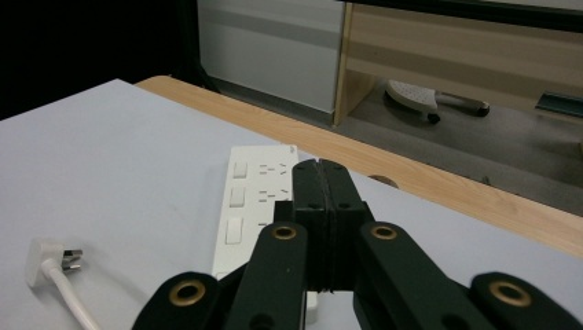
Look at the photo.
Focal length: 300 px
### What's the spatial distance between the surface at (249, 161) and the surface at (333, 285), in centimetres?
28.8 cm

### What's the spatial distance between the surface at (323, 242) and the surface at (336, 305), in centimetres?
19.8 cm

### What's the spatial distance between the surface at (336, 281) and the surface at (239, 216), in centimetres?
22.0 cm

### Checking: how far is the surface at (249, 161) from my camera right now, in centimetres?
36.1 cm

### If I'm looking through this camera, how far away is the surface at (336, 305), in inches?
9.8 in

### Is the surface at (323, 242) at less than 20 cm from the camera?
yep

